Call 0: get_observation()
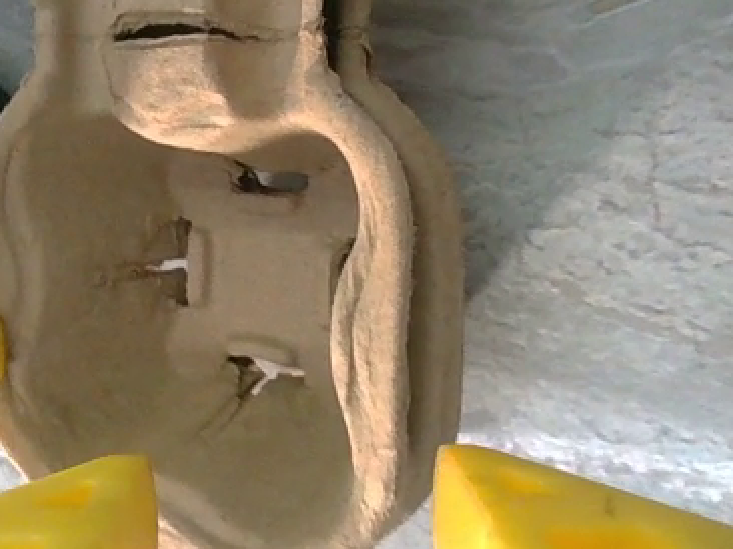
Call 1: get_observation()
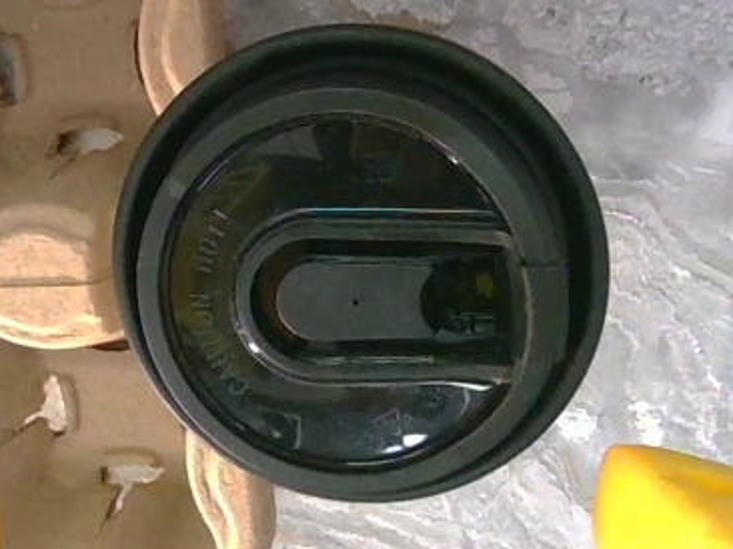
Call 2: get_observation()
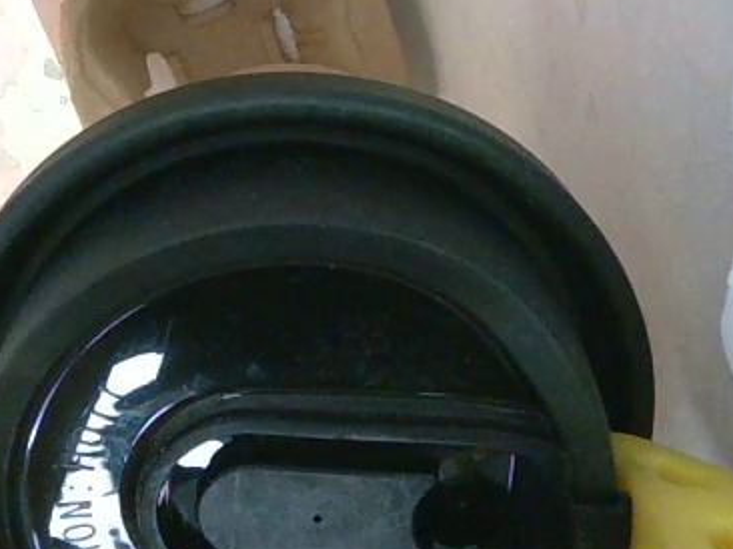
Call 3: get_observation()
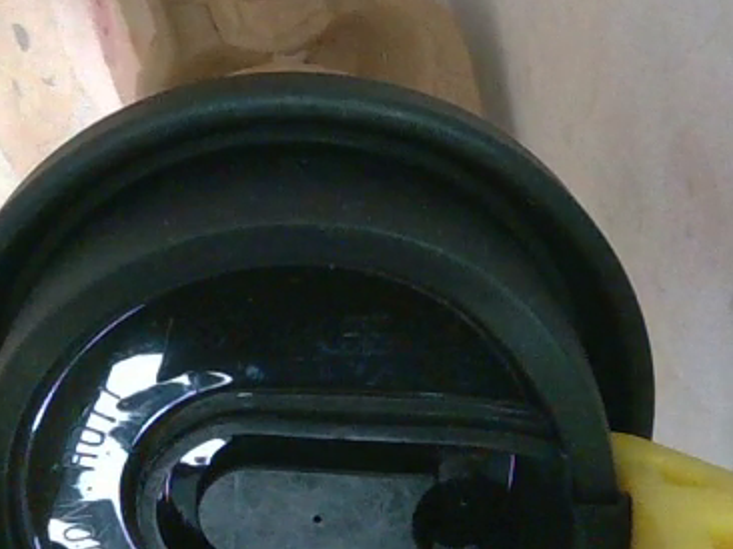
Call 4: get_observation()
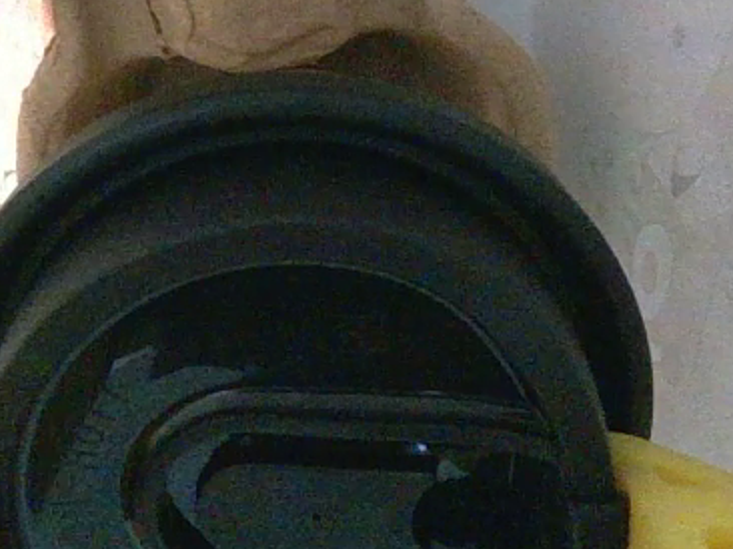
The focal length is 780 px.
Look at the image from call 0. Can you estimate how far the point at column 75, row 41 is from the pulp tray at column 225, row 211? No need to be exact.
0.05 m
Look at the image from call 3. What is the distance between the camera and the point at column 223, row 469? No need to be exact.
0.08 m
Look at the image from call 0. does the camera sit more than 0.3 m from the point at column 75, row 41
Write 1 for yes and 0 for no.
0
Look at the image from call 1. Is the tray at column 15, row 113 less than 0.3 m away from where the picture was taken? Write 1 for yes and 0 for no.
1
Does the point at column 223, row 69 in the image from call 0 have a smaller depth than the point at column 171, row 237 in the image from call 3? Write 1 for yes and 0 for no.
0
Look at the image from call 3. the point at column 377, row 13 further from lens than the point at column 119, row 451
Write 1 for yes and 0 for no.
1
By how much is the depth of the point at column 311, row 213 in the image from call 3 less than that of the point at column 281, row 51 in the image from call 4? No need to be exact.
0.06 m
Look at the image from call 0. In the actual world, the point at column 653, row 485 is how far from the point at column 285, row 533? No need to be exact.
0.08 m
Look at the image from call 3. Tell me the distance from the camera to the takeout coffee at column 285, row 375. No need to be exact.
0.08 m
